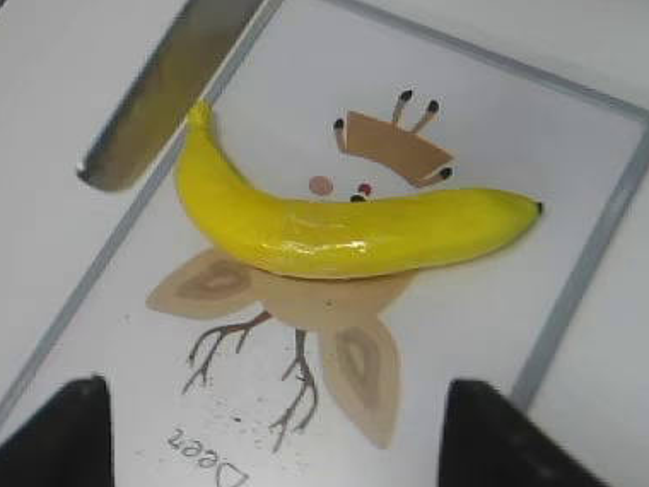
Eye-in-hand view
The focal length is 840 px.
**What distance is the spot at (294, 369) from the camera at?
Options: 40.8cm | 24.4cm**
40.8cm

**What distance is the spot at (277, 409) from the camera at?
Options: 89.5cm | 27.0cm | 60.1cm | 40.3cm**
40.3cm

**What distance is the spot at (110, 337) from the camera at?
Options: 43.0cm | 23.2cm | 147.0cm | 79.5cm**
43.0cm

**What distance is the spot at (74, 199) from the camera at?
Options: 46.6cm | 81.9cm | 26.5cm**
46.6cm

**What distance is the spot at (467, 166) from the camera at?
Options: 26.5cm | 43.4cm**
43.4cm

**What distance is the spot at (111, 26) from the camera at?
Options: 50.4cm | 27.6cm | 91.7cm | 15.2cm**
50.4cm

